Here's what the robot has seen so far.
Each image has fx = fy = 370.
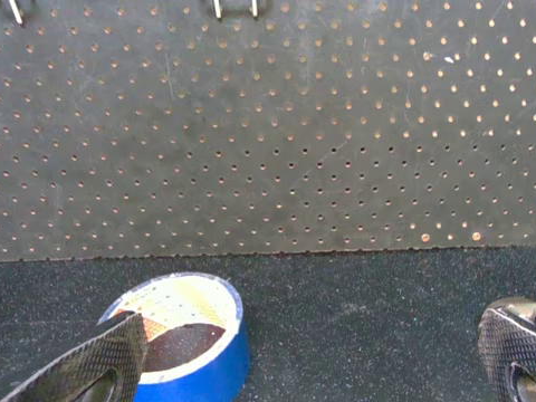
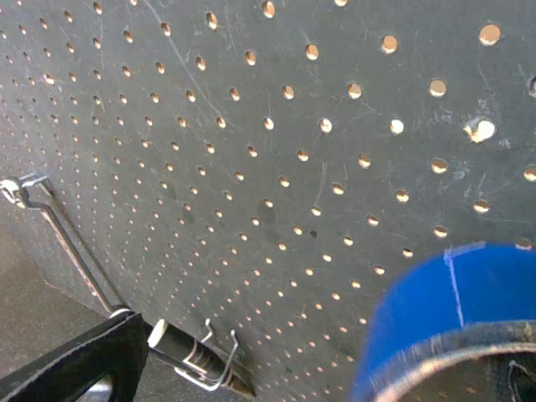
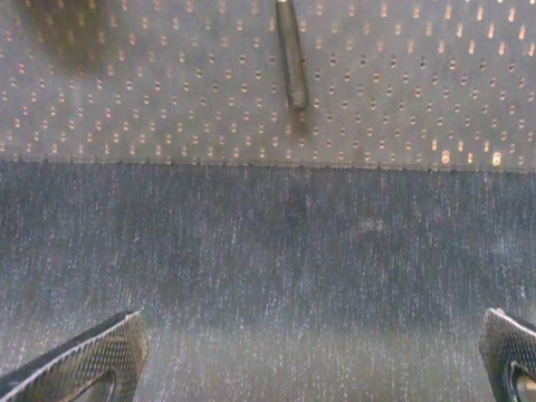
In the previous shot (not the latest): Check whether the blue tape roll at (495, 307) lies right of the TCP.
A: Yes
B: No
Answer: A
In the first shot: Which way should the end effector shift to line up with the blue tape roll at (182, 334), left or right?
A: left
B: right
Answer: A
